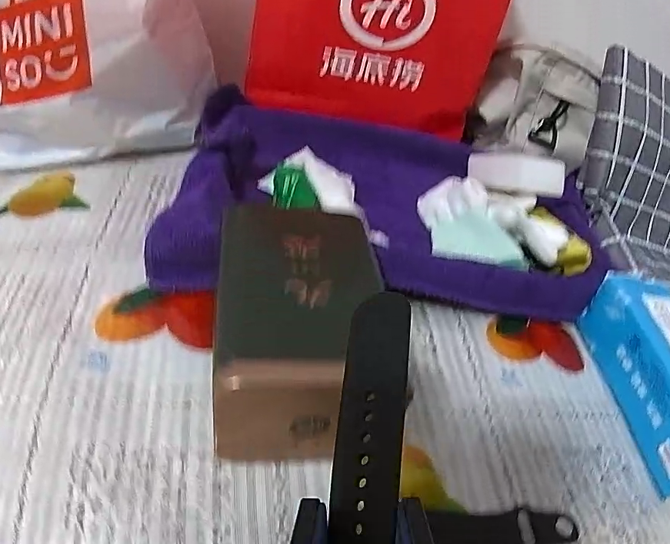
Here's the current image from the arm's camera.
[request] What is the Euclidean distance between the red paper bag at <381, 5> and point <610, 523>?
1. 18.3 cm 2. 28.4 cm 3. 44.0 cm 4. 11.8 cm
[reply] 3
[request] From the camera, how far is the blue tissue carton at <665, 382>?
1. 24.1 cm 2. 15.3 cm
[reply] 1
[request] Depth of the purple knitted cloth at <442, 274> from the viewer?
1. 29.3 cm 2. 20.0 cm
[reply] 1
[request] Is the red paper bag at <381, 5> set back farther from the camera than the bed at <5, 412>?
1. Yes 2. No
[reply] 1
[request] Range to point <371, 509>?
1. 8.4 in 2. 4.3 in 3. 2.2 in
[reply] 2
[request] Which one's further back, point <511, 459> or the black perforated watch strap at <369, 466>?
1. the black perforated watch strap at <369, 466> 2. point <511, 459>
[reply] 2
